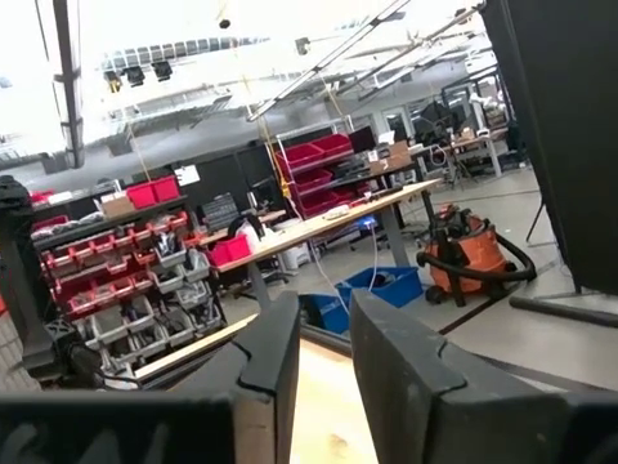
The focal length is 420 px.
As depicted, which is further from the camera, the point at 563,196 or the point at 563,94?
the point at 563,196

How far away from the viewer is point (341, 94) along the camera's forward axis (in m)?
5.317

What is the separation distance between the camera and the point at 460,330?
2.382 metres

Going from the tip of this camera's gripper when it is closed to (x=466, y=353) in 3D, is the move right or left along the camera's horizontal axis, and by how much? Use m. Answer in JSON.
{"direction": "right", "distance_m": 0.023}

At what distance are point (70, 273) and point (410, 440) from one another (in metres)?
2.422

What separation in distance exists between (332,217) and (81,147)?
3.347 meters

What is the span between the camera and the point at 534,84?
2103 millimetres

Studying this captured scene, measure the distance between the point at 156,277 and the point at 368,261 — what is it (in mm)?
2223

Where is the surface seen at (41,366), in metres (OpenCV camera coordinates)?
(-0.409, 0.206, 0.605)

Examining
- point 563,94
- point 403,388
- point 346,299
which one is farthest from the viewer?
point 346,299

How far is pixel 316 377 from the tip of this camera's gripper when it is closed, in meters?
0.502

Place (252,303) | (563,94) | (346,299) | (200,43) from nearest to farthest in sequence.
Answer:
(563,94)
(346,299)
(252,303)
(200,43)

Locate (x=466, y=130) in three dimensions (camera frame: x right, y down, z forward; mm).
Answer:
(1979, -1278, 5403)

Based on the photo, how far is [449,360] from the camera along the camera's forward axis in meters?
0.068

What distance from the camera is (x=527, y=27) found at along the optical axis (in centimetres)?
200.0

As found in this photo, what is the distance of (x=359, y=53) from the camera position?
5266 mm

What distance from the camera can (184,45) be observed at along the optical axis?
4.214 metres

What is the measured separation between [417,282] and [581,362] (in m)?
1.304

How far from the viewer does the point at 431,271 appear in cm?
286.6

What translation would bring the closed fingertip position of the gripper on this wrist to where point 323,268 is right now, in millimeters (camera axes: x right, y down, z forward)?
(136, 351, 4119)

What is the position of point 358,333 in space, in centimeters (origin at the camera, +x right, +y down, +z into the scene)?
(1.1, 2.3, 9.4)

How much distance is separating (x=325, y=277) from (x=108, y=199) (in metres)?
2.173

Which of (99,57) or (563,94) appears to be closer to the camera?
(563,94)

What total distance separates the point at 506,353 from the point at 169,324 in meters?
1.734

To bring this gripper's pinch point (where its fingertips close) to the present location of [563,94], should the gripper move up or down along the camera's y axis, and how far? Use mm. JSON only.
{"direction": "up", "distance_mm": 646}

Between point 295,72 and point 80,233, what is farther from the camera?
point 295,72

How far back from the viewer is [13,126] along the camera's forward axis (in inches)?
161.35
